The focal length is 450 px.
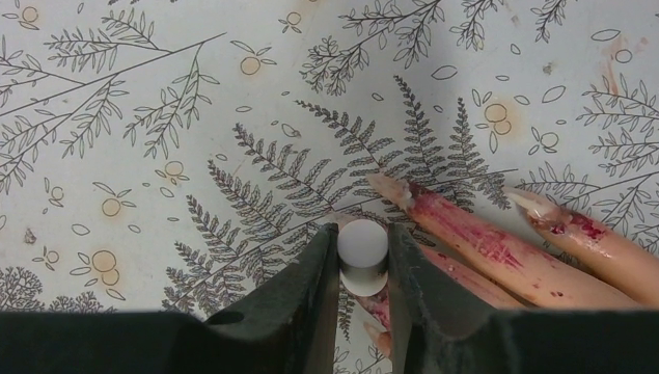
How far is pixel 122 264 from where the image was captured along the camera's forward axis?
0.673 feet

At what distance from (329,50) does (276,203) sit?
69 mm

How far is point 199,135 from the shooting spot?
0.656ft

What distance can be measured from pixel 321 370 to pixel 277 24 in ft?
0.474

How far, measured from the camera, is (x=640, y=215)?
0.556 ft

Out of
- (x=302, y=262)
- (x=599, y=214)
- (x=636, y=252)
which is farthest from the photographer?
(x=599, y=214)

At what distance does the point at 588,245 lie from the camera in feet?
0.510

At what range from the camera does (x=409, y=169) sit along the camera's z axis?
18.5cm

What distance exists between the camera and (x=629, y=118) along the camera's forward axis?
0.171 meters

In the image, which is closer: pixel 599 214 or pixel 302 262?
pixel 302 262

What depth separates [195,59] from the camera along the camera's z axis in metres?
0.201

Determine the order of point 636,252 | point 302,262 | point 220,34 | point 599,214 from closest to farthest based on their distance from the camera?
1. point 302,262
2. point 636,252
3. point 599,214
4. point 220,34

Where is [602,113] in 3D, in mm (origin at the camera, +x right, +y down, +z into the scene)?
(111, -30, 172)

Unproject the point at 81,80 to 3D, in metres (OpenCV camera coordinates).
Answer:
(-0.111, -0.048, 0.209)

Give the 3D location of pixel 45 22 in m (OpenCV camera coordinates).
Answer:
(-0.129, -0.075, 0.213)

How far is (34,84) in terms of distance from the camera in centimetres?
21.3

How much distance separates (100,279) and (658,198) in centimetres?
23.9

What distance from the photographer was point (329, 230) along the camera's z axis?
0.139m

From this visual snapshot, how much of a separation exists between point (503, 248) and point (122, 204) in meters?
0.161

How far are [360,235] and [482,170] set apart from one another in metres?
0.073

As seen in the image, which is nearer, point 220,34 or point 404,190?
point 404,190

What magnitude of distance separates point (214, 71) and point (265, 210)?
6.5 centimetres

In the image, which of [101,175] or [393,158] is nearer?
[393,158]
